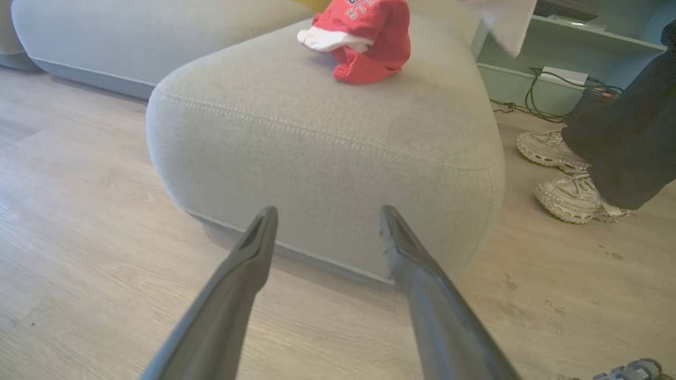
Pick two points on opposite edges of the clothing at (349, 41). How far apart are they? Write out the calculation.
True size ≈ 16.6 cm
Opposite edges: (300, 41), (410, 41)
Size in the image = 410 - 300 = 110 px
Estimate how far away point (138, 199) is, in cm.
65.2
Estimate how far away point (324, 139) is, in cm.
33.0
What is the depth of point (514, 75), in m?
1.299
